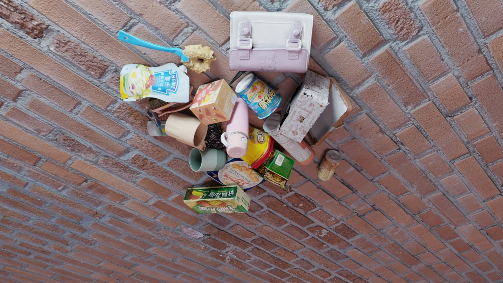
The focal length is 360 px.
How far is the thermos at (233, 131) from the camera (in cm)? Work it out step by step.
Edges: (237, 97), (237, 157)
Actual size parallel to the image plane: about 17.6 cm
Size in pixels = 157 - 97 = 60 px
Distance = focal length * actual size / size in pixels = 360 * 17.6 / 60 = 105.6 cm
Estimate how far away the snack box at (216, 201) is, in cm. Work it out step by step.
Edges: (183, 200), (250, 198)
Actual size parallel to the image plane: about 26.0 cm
Size in pixels = sqrt((250 - 183)^2 + (200 - 198)^2) = 67 px
Distance = focal length * actual size / size in pixels = 360 * 26.0 / 67 = 139.7 cm
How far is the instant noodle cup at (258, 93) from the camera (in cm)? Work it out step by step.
Edges: (242, 78), (274, 110)
Actual size parallel to the image plane: about 13.2 cm
Size in pixels = sqrt((274 - 242)^2 + (110 - 78)^2) = 45 px
Distance = focal length * actual size / size in pixels = 360 * 13.2 / 45 = 105.6 cm
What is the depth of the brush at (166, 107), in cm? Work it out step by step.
Edges: (149, 111), (193, 86)
Actual size parallel to the image plane: about 15.0 cm
Size in pixels = sqrt((193 - 149)^2 + (111 - 86)^2) = 51 px
Distance = focal length * actual size / size in pixels = 360 * 15.0 / 51 = 105.9 cm
